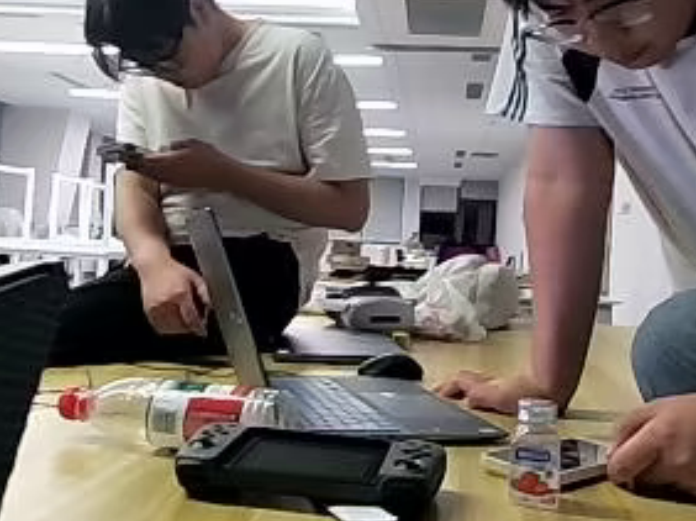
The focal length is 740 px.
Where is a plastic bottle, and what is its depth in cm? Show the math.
Position in the image: (144, 411)
Opposite edges: (169, 381), (169, 448)
Apparent size = 448 - 381 = 67 px
Actual size ≈ 5.9 cm
Distance = focal length · actual size / apparent size = 740 · 5.9 / 67 = 65.2 cm
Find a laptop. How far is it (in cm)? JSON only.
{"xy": [413, 416], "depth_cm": 83.6}
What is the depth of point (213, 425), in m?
0.626
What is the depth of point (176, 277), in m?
1.180
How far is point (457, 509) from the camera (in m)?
0.562
